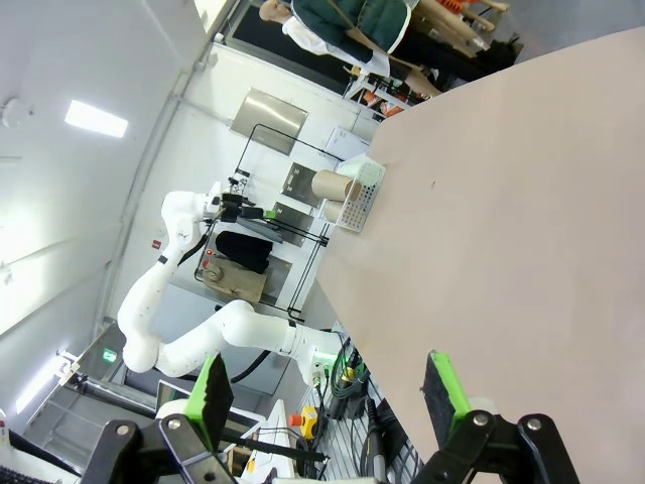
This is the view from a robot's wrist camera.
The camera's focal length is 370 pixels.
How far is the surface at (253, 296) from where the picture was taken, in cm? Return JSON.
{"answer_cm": 412.6}
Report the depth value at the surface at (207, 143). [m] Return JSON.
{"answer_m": 4.030}
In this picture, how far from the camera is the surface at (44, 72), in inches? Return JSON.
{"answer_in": 58.5}
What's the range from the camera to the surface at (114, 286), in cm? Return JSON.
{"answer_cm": 414.3}
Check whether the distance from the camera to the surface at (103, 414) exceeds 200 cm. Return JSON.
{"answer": true}
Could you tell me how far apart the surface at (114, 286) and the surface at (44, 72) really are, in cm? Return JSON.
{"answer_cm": 321.0}
